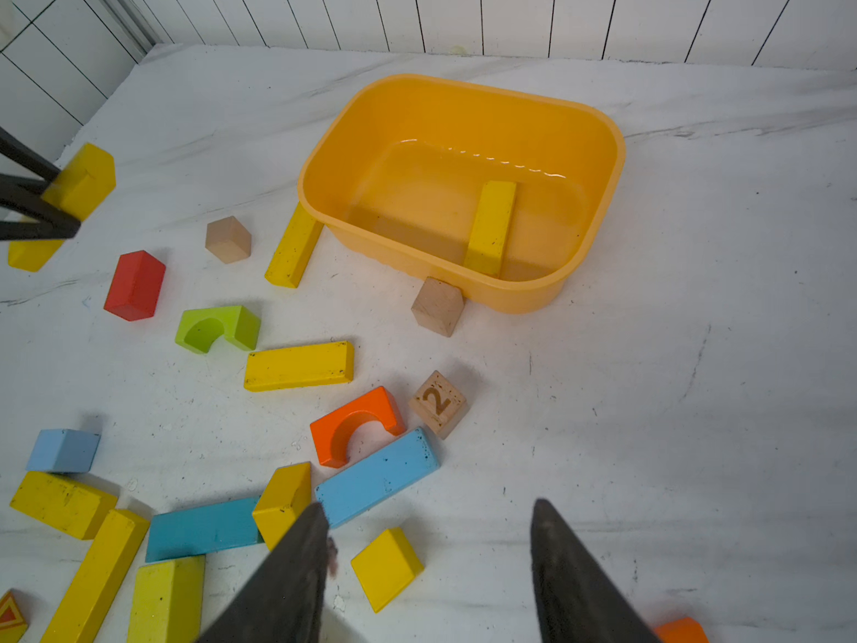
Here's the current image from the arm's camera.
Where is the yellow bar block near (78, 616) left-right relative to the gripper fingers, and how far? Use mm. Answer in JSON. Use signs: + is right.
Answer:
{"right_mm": -245}
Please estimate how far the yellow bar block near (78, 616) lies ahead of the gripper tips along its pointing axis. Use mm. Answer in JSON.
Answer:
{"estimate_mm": 78}
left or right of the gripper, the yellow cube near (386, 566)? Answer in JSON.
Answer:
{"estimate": "left"}
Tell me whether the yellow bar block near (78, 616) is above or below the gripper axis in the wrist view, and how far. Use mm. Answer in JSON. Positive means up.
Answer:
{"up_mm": -207}
